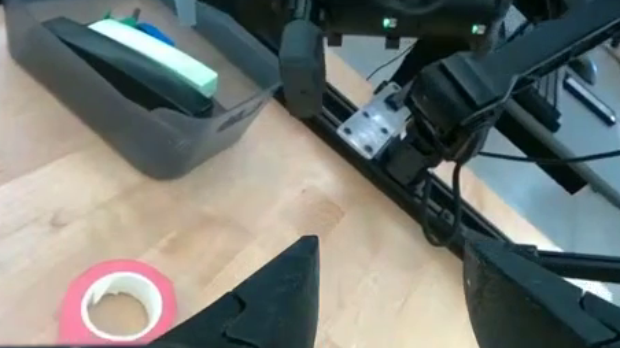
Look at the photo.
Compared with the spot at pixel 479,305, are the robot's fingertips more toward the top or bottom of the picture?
top
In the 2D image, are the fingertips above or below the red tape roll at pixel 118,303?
above
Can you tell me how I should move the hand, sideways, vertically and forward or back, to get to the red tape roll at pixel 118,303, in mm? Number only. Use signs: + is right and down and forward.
(-152, 113, 131)
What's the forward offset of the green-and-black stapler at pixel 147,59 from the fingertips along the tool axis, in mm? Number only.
261
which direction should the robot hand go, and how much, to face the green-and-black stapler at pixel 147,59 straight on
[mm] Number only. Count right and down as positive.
(-169, -21)
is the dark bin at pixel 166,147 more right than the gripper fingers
no
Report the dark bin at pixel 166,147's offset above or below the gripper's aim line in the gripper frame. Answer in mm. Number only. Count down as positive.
39
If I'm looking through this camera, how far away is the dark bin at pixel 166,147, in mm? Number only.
329
